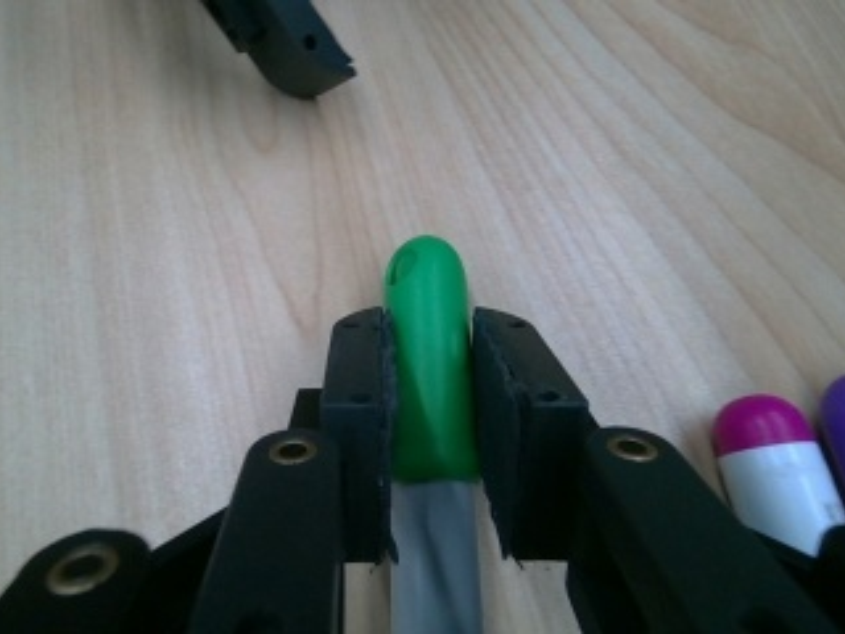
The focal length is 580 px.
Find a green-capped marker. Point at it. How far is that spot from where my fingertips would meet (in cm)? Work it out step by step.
Where the fingertips would meet: at (427, 351), depth ≈ 11.2 cm
Green-capped marker: at (423, 283), depth ≈ 9.2 cm
Forward = object depth - fingertip depth = 9.2 - 11.2 = -2.0 cm
Right of the fingertips ≈ -0.2 cm
Down from the fingertips ≈ -1.2 cm
Straight-line distance = sqrt(forward^2 + right^2 + down^2) = sqrt((-2.0)^2 + (-0.2)^2 + (-1.2)^2) = 2.3 cm
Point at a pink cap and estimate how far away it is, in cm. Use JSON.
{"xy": [761, 421], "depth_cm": 9.8}
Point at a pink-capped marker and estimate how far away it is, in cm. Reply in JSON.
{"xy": [785, 497], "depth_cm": 9.4}
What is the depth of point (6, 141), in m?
0.14
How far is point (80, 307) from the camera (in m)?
0.12
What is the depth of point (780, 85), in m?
0.14
